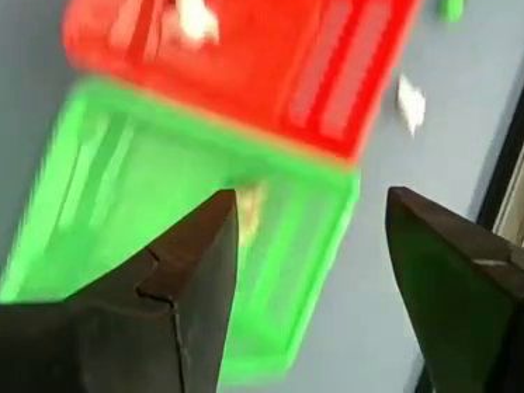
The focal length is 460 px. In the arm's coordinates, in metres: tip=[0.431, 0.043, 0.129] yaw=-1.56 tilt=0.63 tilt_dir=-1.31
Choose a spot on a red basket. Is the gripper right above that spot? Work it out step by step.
Red basket: pixel (239, 7)
Spot straight below the gripper: (125, 129)
Gap right in the picture ≈ 0.064 m
Gap up in the picture ≈ 0.058 m
Picture right, in the arm's axes = (cos(yaw), sin(yaw)) = (cos(-1.56), sin(-1.56)) = (0.011, -1.000)
Picture up, in the arm's axes = (-sin(yaw), cos(yaw)) = (1.000, 0.011)
Move = gap right * picture right + gap up * picture up = 0.064 * (0.011, -1.000) + 0.058 * (1.000, 0.011) = (0.059, -0.063) m
New position = tip + move = (0.431, 0.043) + (0.059, -0.063) = (0.490, -0.020) m
Length of the move = sqrt(0.059^2 + (-0.063)^2) = 0.086 m
Lined up (within 0.02 m)? 0.086 >= 0.02, so no
